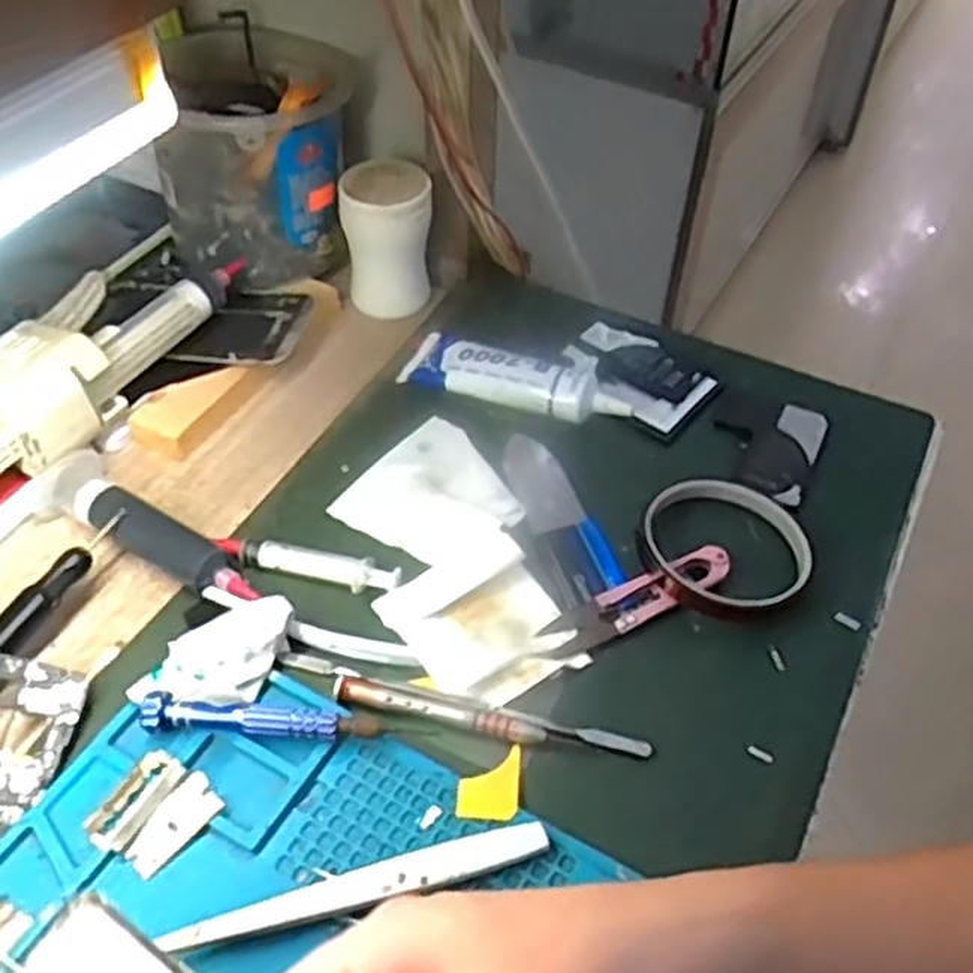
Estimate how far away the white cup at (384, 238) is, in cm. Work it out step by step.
Endpoints: (386, 157), (386, 319)
True span ≈ 10.0 cm
Apparent span = 319 - 157 = 162 px
Focal length ≈ 980 px
Depth = focal length × true span / apparent span = 980 × 10.0 / 162 = 60.5 cm
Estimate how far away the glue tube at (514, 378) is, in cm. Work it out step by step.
Endpoints: (409, 359), (632, 410)
True span ≈ 13.1 cm
Apparent span = √((632 - 409)² + (410 - 359)²) = 229 px
Depth = focal length × true span / apparent span = 980 × 13.1 / 229 = 56.1 cm
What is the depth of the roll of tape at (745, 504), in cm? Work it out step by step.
Endpoints: (643, 546), (812, 546)
True span ≈ 8.4 cm
Apparent span = 812 - 643 = 169 px
Depth = focal length × true span / apparent span = 980 × 8.4 / 169 = 48.7 cm
